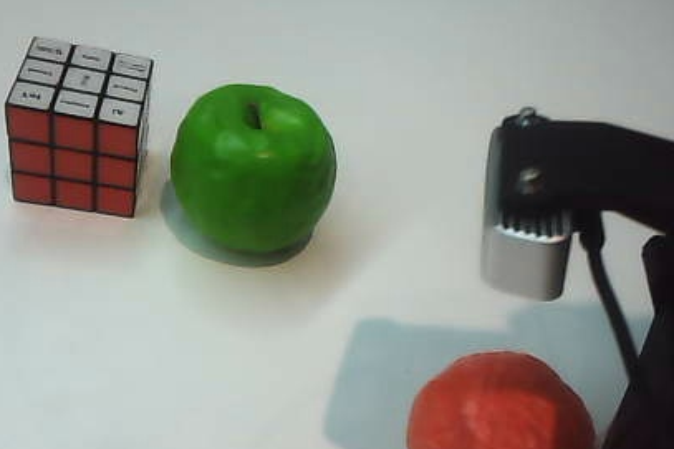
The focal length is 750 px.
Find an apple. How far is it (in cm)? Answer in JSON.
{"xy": [255, 148], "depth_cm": 33.8}
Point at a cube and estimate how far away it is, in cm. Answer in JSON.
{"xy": [78, 98], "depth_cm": 34.4}
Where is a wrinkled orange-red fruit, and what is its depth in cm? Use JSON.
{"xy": [502, 436], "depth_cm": 27.2}
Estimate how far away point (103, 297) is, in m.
0.35
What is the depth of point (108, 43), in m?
0.47
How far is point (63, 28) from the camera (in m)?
0.47
